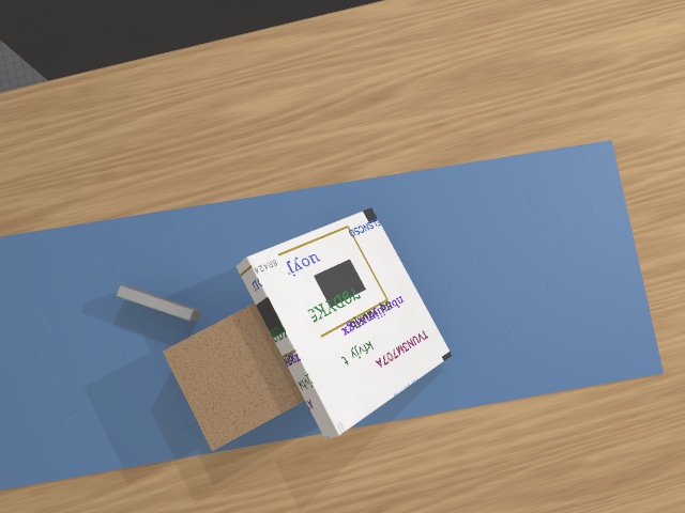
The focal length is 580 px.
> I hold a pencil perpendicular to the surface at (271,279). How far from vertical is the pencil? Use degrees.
34°
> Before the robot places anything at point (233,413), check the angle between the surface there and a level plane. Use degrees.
0°
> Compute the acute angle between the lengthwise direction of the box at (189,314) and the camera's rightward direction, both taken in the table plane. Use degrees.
19°
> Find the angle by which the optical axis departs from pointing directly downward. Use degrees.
6°
